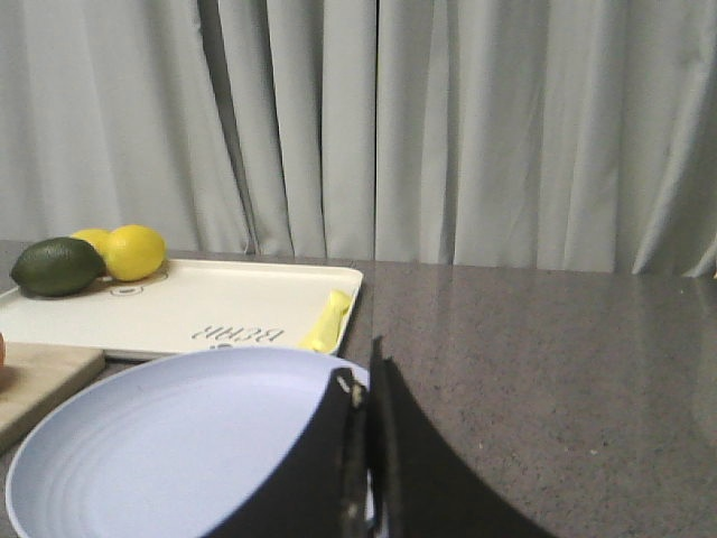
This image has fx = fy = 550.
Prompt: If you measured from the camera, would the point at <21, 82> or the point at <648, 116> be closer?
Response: The point at <648, 116> is in front.

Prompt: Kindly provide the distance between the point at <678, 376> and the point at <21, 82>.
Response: Somewhere around 89.7 cm.

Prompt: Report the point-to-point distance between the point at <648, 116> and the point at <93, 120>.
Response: 75.2 cm or so.

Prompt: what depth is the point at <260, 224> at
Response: Looks like 82.4 cm.

